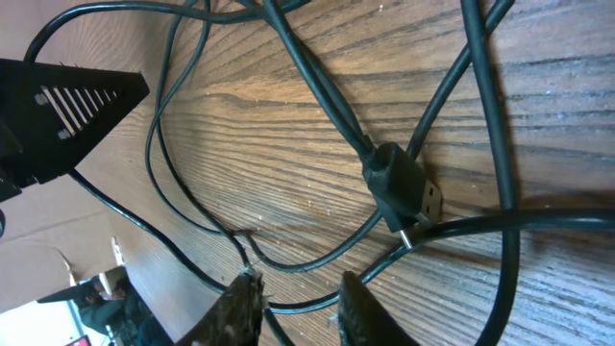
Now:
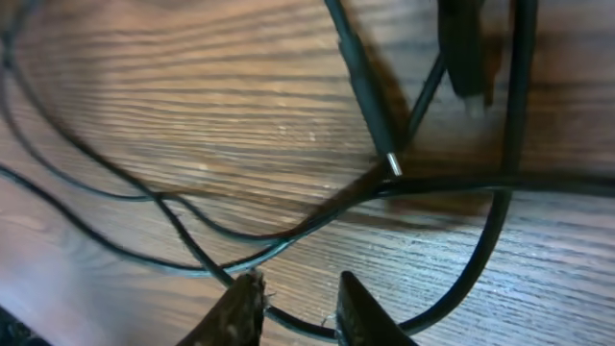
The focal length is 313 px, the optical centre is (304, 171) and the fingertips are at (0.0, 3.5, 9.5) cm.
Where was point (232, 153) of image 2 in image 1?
[278, 212]
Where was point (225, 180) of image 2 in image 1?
[273, 230]
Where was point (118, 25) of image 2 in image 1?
[212, 112]
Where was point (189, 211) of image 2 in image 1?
[251, 248]
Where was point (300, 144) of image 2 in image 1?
[321, 216]
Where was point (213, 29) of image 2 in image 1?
[266, 126]
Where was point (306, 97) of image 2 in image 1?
[323, 184]
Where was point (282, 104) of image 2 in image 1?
[309, 185]
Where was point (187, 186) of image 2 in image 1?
[250, 229]
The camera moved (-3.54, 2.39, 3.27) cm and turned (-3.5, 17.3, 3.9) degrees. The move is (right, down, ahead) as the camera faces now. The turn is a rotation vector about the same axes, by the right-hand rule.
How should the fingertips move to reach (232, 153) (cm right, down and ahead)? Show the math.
Match in image 1: (278, 212)
Lens distortion: small
Corrected for the turn = (278, 212) rotated by (3.5, -17.3, -3.9) degrees = (180, 200)
Parallax in x = 180 - 232 = -52 px
Pixels from centre = 180 - 304 = -124 px
Depth = (focal length × move right - pixels from centre × move ahead) / parallax = (313 × (-3.54) - (-124) × 3.27) / (-52) = (-1108.02 - (-405.48)) / (-52) = -702.54 / (-52) = 13.5 cm
Right of the camera = (x - centre x) × depth / focal length = (232 - 304) × 13.5 / 313 = -3.1 cm
Down from the camera = (y - centre y) × depth / focal length = (153 - 171) × 13.5 / 313 = -0.8 cm
Offset = (right, down, depth) - fingertips = (-3.1, -0.8, 13.5) - (0.0, 3.5, 9.5) = (-3.1, -4.3, 4.0) cm
Between the fingers? no
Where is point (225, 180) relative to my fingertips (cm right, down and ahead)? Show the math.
Match in image 1: (273, 230)
Lens distortion: small
Corrected for the turn = (273, 230) rotated by (3.5, -17.3, -3.9) degrees = (176, 220)
Parallax in x = 176 - 225 = -49 px
Pixels from centre = 176 - 304 = -128 px
Depth = (focal length × move right - pixels from centre × move ahead) / parallax = (313 × (-3.54) - (-128) × 3.27) / (-49) = (-1108.02 - (-418.56)) / (-49) = -689.46 / (-49) = 14.1 cm
Right of the camera = (x - centre x) × depth / focal length = (225 - 304) × 14.1 / 313 = -3.6 cm
Down from the camera = (y - centre y) × depth / focal length = (180 - 171) × 14.1 / 313 = 0.4 cm
Offset = (right, down, depth) - fingertips = (-3.6, 0.4, 14.1) - (0.0, 3.5, 9.5) = (-3.6, -3.1, 4.6) cm
Between the fingers? no
